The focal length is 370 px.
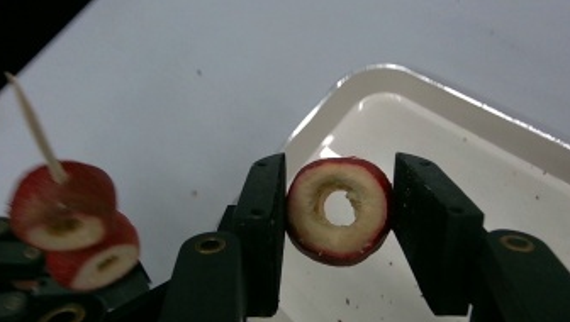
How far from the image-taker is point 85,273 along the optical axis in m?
0.136

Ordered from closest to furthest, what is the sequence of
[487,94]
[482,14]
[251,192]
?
[251,192] < [487,94] < [482,14]

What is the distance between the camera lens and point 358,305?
0.559 feet

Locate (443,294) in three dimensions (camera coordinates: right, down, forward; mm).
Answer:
(32, 27, 72)

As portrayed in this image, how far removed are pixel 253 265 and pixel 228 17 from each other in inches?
10.80

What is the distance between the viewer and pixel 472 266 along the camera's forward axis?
0.227ft

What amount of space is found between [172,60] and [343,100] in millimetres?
169

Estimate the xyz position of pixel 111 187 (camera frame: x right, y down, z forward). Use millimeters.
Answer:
(-59, 9, 130)

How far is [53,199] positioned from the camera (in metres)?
0.116

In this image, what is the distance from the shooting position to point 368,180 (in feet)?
0.276

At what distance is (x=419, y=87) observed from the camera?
191mm

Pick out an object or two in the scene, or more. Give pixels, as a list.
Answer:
- red-skinned ring (340, 209)

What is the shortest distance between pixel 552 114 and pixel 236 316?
0.610 feet

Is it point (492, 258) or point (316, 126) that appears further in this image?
point (316, 126)

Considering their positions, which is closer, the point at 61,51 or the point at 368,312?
the point at 368,312

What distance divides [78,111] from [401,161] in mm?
327

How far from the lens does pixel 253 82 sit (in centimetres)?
26.3

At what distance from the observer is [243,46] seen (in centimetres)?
28.4
